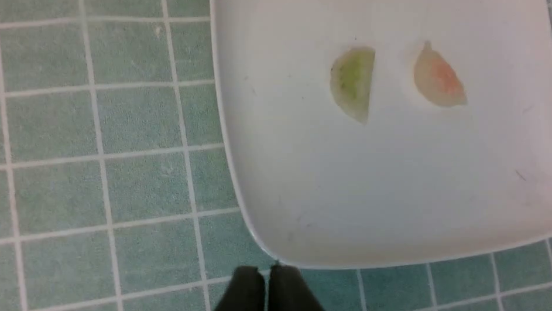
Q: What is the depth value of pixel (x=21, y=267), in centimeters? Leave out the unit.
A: 26.6
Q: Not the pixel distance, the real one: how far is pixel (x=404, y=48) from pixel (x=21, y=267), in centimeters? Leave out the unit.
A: 26.7
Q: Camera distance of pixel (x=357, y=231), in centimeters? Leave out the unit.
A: 32.1
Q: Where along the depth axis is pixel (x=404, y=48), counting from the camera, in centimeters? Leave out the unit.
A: 35.7
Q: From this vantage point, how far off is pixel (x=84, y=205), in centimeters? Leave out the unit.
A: 28.0
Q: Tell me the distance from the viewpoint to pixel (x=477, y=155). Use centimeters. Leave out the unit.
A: 35.7
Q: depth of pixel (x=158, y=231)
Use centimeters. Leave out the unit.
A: 28.9
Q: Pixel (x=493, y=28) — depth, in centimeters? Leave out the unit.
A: 38.2
